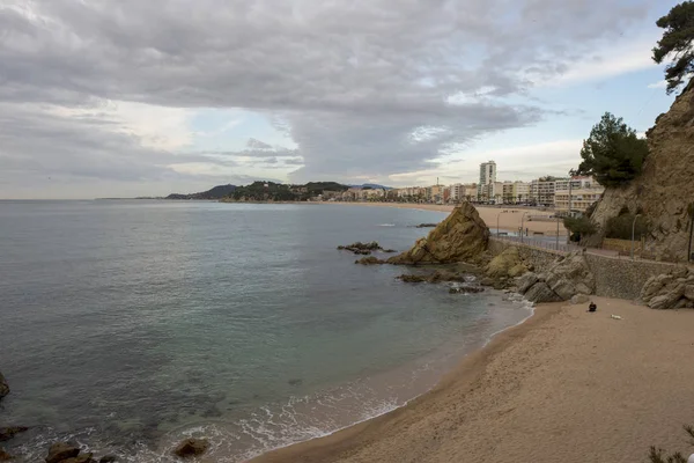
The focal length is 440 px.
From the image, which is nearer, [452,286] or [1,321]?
[1,321]

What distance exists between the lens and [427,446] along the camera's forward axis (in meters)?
11.6

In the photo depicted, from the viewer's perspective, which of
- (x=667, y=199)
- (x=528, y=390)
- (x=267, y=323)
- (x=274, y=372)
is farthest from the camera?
(x=667, y=199)

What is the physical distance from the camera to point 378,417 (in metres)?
13.9

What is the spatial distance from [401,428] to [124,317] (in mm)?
20177

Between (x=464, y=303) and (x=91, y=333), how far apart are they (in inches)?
861

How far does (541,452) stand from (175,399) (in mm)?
11778

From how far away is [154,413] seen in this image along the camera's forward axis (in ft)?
47.4

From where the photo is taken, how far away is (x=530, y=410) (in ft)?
42.4

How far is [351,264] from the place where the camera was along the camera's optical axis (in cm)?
4781

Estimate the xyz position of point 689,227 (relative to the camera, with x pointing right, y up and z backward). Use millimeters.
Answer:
(21717, 256, -28047)

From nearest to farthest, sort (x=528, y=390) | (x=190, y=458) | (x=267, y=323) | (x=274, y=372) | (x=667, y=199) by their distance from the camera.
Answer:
1. (x=190, y=458)
2. (x=528, y=390)
3. (x=274, y=372)
4. (x=267, y=323)
5. (x=667, y=199)

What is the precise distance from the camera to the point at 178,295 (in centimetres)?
3259

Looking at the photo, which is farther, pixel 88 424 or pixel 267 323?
pixel 267 323

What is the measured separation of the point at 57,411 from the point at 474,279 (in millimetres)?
31189

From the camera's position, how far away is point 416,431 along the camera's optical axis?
1259 cm

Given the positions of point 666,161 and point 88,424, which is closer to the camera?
point 88,424

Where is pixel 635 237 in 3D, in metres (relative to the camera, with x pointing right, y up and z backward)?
(20.85, -0.46, -32.00)

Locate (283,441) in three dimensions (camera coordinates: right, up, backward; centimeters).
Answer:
(-180, -600, -1266)

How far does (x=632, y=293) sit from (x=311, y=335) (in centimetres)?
1919

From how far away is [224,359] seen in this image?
63.6 feet

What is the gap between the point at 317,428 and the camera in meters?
13.4

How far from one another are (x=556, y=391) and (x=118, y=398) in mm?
14828
